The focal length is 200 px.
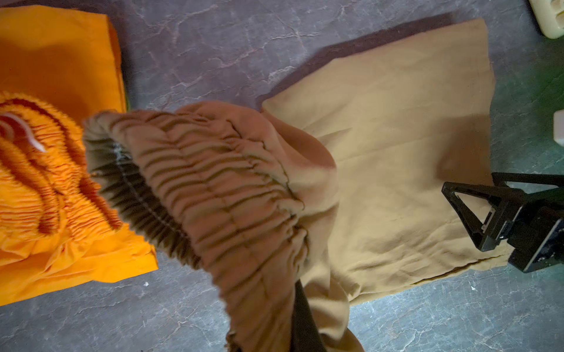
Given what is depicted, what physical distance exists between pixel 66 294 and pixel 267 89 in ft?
1.313

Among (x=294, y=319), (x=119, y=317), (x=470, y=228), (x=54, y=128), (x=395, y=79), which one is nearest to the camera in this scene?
(x=294, y=319)

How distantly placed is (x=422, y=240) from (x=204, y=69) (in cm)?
37.9

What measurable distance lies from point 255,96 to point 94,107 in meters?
0.188

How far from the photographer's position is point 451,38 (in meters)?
0.256

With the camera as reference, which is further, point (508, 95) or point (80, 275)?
point (508, 95)

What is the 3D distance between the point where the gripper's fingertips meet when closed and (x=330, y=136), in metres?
0.209

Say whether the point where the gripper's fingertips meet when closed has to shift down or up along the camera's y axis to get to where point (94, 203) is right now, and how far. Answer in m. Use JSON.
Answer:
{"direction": "up", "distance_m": 0.022}

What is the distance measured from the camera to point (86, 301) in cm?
28.7

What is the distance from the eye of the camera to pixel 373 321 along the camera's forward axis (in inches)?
11.68

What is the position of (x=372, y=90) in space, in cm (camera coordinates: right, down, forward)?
(12.1, -10.3, 26.0)

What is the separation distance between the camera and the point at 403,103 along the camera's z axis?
266 mm

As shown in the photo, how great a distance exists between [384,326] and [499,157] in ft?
0.939

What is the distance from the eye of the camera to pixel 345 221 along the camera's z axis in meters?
0.272

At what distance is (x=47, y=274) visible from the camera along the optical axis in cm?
22.0

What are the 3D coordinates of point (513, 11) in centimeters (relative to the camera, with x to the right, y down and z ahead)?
(32.1, -21.0, 27.3)

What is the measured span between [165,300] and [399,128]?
0.405m

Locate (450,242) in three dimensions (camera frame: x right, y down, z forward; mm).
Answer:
(243, 90, 282)

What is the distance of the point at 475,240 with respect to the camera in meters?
0.218

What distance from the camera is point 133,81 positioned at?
0.270m

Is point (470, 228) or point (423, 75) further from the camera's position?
point (423, 75)

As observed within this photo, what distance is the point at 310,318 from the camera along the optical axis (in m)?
0.069

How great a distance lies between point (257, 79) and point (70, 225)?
0.894ft

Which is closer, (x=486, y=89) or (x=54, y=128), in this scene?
(x=54, y=128)

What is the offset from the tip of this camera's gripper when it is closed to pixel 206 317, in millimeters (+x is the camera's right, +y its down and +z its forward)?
(-107, 147, 198)

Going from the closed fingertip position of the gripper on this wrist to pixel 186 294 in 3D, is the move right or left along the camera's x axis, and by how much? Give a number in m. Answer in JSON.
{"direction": "left", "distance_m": 0.136}

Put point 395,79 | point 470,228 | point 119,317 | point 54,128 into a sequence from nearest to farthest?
point 54,128 → point 470,228 → point 395,79 → point 119,317
